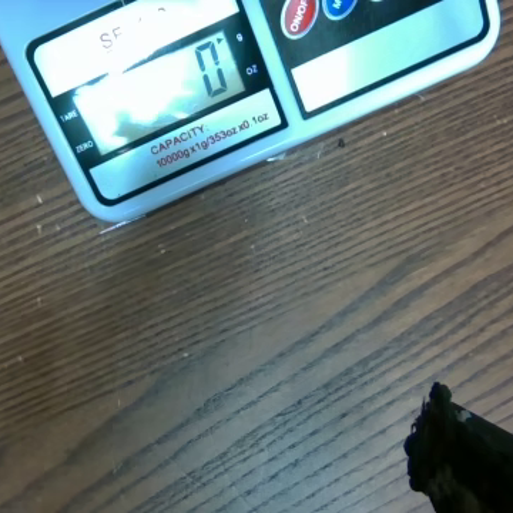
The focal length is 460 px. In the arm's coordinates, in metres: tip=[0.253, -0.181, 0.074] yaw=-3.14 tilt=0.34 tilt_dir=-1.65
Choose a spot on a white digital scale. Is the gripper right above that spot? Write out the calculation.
White digital scale: pixel (180, 86)
Going straight down, the gripper lands at: (196, 320)
Gap right in the picture ≈ -0.006 m
Gap up in the picture ≈ 0.081 m
Picture right, in the arm's axes = (cos(yaw), sin(yaw)) = (cos(-3.14), sin(-3.14)) = (-1.000, -0.002)
Picture up, in the arm's axes = (-sin(yaw), cos(yaw)) = (0.002, -1.000)
Move = gap right * picture right + gap up * picture up = -0.006 * (-1.000, -0.002) + 0.081 * (0.002, -1.000) = (0.006, -0.081) m
New position = tip + move = (0.253, -0.181) + (0.006, -0.081) = (0.259, -0.262) m
Distance to move = sqrt(0.006^2 + (-0.081)^2) = 0.081 m
Lined up (within 0.02 m)? 0.081 >= 0.02, so no
